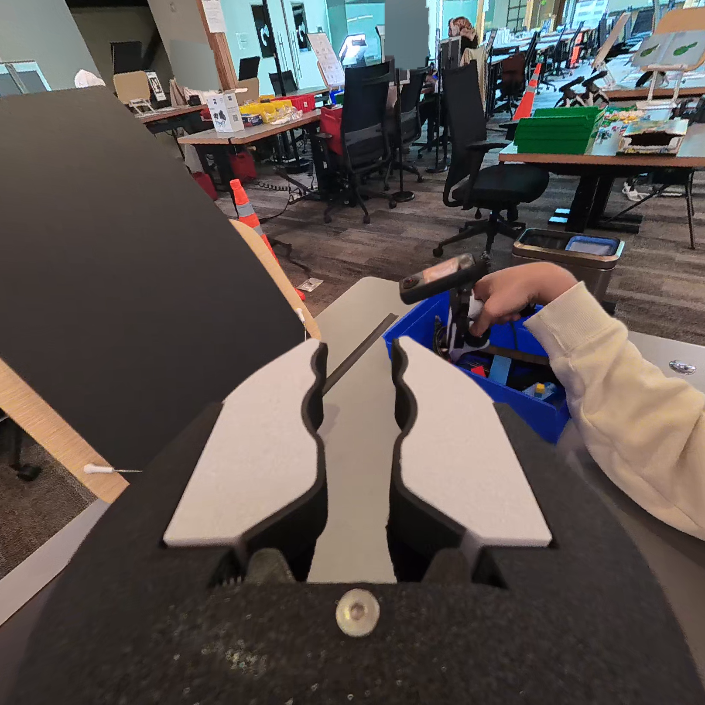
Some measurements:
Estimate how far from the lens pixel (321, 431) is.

Around 0.580 metres.

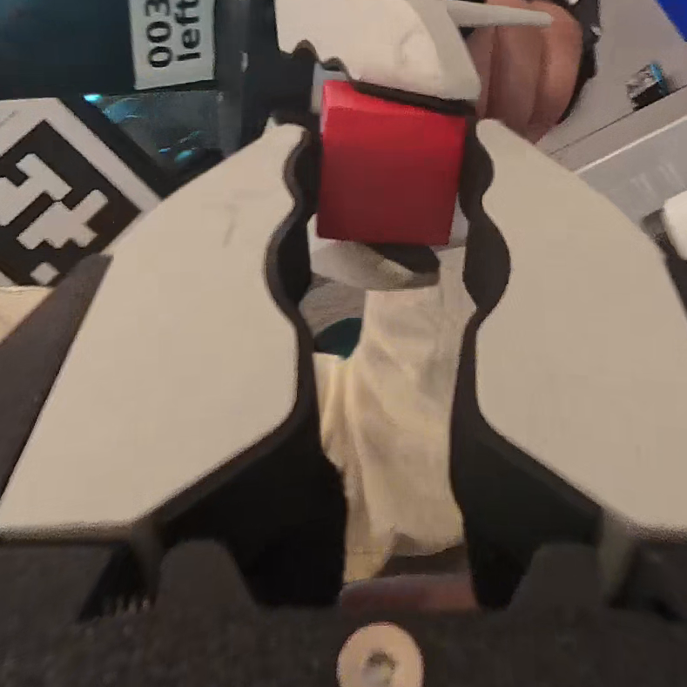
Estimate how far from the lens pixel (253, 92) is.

Around 0.202 metres.

